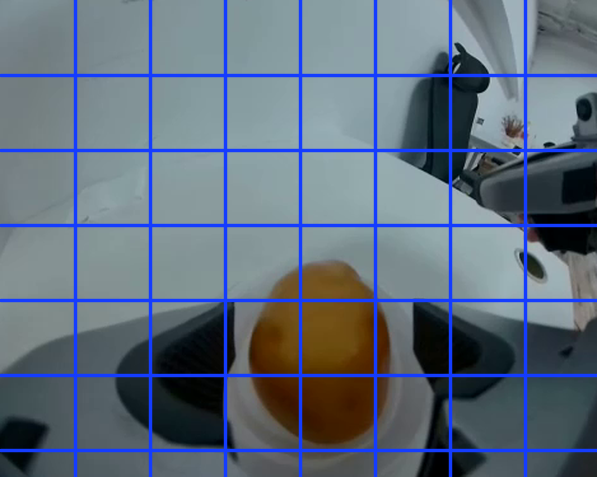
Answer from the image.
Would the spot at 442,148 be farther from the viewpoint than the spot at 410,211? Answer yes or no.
yes
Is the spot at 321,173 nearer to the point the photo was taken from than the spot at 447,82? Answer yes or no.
yes
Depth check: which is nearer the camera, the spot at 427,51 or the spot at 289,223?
the spot at 289,223
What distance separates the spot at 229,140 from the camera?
34.3 centimetres
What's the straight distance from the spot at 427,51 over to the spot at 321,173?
66.6 centimetres
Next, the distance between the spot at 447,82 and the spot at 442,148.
26.9 centimetres
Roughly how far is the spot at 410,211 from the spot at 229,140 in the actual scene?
35.1 centimetres
